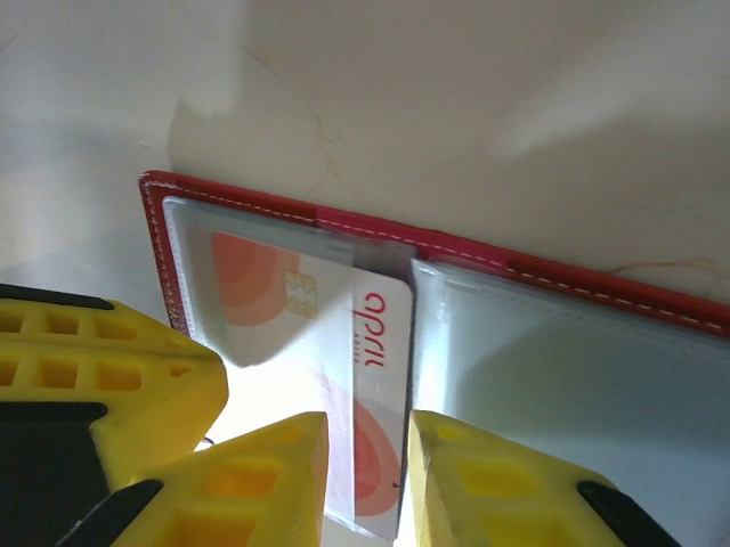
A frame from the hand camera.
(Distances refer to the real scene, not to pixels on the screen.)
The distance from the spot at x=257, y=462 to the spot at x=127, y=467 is 0.043 metres.
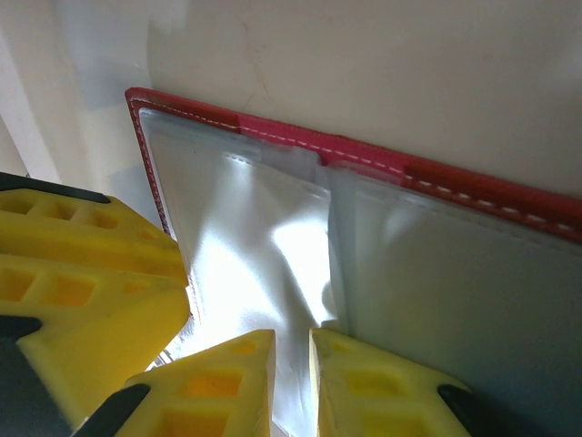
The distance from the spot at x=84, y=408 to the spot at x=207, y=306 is 0.048 metres.
